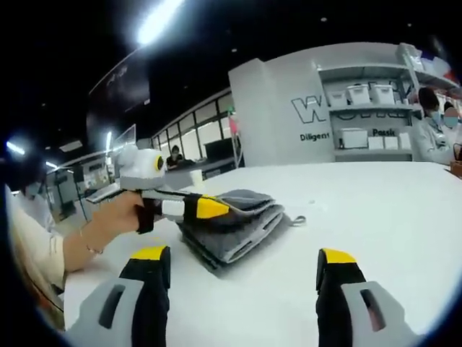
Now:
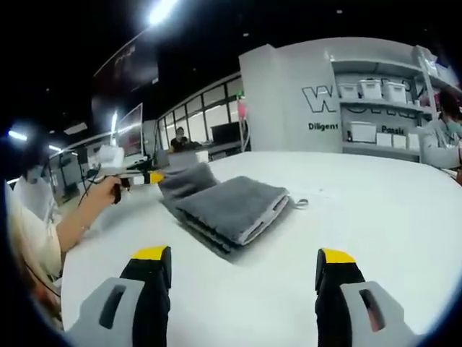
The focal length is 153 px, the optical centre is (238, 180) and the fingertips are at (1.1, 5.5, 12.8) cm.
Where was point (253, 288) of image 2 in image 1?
[247, 300]
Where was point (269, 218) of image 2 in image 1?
[259, 237]
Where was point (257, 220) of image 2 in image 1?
[245, 240]
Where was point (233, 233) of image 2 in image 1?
[219, 250]
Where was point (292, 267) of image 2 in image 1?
[285, 280]
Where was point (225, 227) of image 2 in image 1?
[213, 244]
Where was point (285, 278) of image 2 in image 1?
[278, 291]
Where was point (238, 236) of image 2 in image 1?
[224, 254]
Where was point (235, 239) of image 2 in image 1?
[221, 257]
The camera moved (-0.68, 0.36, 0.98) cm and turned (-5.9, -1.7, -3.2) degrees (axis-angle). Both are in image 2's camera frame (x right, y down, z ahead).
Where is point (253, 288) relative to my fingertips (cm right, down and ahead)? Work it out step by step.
In image 1: (247, 300)
Lens distortion: too large to triangulate
Depth by eye ≈ 14.1 cm
Right of the camera ≈ 1.6 cm
Down from the camera ≈ 12.2 cm
Offset = (right, down, depth) - fingertips = (1.6, 12.2, 14.1) - (1.1, 5.5, 12.8) = (0.5, 6.7, 1.3) cm
Would the fingertips close on that exact spot? no
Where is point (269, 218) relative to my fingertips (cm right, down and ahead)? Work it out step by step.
In image 1: (259, 237)
Lens distortion: small
Without the rotation = (259, 237) rotated by (5.9, 1.7, 3.2) degrees = (260, 221)
Parallax in x = 260 - 269 = -9 px, too small to triangulate
Depth by eye ≈ 22.2 cm
Right of the camera ≈ 4.6 cm
Down from the camera ≈ 5.8 cm
Offset = (right, down, depth) - fingertips = (4.6, 5.8, 22.2) - (1.1, 5.5, 12.8) = (3.5, 0.3, 9.4) cm
Would the fingertips close on that exact spot? no
